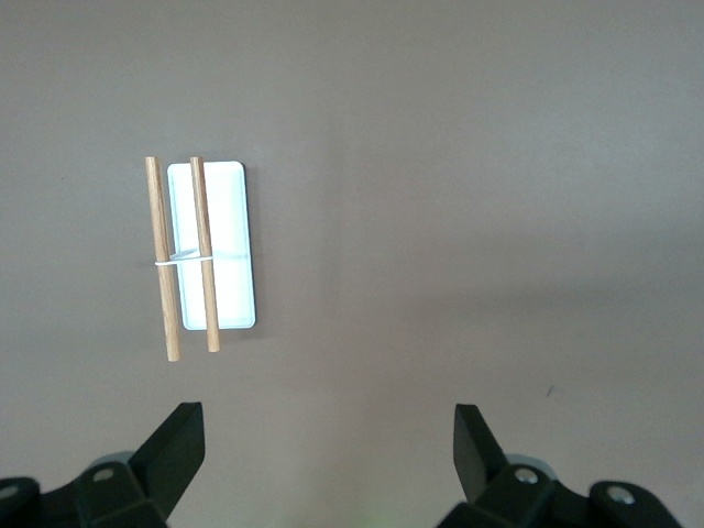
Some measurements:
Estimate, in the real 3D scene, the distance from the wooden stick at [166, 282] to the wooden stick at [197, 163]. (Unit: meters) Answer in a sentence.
The straight-line distance between the wooden stick at [166, 282] and the wooden stick at [197, 163] is 0.144m.
